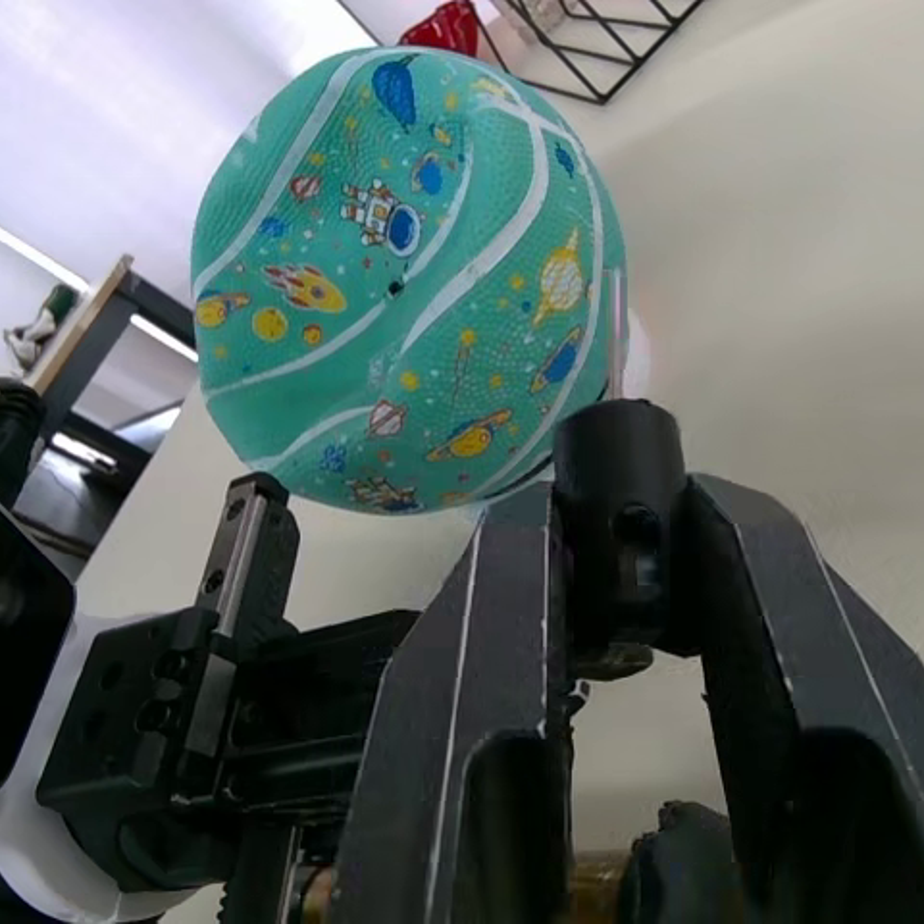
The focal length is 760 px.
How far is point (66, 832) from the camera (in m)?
0.141
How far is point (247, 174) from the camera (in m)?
0.257
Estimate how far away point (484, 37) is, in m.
0.655
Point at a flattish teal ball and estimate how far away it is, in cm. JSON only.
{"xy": [407, 245], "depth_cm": 24.5}
